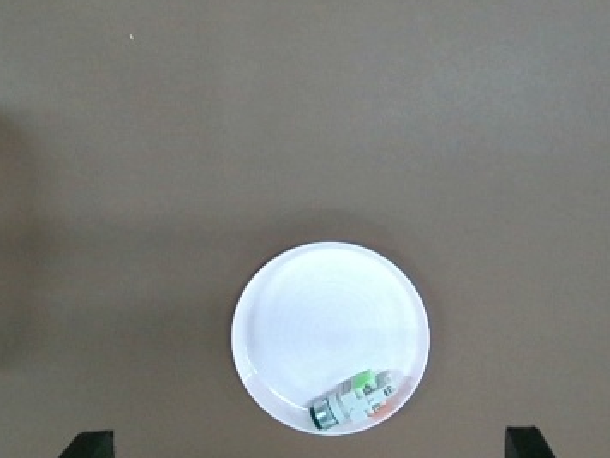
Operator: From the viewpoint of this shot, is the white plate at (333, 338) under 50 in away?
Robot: yep
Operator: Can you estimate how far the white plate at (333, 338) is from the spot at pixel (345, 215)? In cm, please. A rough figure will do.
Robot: 12 cm
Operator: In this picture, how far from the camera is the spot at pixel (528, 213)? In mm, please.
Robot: 606 mm
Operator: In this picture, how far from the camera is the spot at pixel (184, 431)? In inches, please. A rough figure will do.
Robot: 26 in
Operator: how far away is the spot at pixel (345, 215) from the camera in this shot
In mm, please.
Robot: 621 mm
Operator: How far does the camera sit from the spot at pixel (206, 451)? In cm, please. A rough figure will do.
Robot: 66 cm
